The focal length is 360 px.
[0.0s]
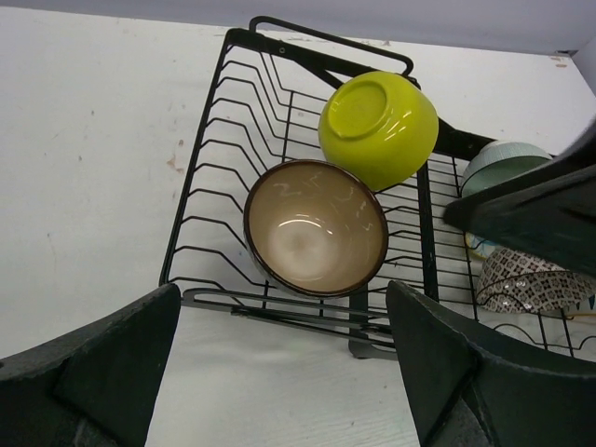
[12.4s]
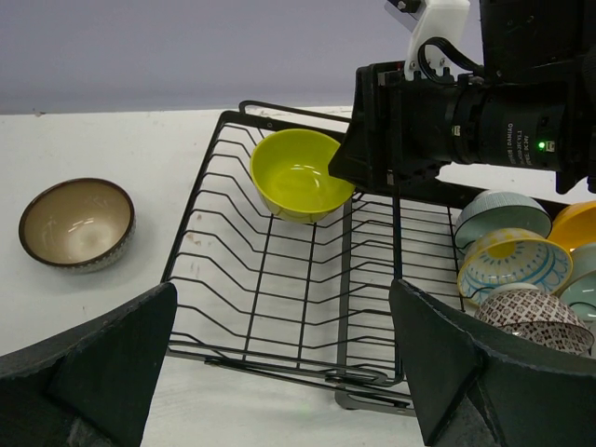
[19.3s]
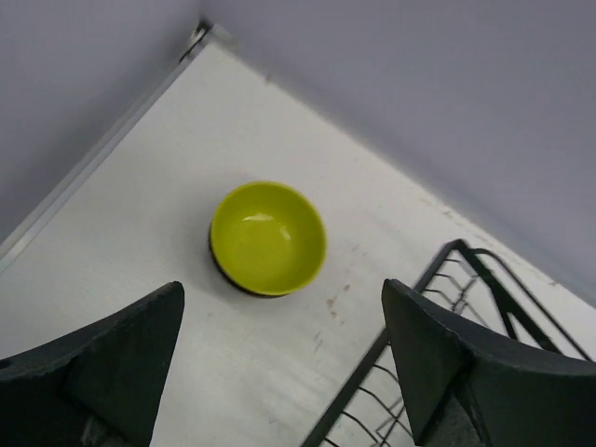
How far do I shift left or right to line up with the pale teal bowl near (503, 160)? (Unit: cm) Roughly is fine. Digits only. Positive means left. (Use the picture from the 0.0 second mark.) -24
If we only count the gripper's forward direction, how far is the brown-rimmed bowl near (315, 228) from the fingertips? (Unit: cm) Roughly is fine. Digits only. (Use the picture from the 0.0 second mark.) 12
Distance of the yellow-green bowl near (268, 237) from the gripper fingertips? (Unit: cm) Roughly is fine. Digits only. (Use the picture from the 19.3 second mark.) 25
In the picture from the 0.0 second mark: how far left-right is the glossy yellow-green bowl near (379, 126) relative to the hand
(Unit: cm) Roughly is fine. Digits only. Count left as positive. -7
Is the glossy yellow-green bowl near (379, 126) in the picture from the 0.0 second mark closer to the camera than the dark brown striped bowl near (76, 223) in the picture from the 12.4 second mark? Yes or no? Yes.
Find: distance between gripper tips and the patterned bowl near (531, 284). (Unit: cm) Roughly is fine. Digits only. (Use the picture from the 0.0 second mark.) 35
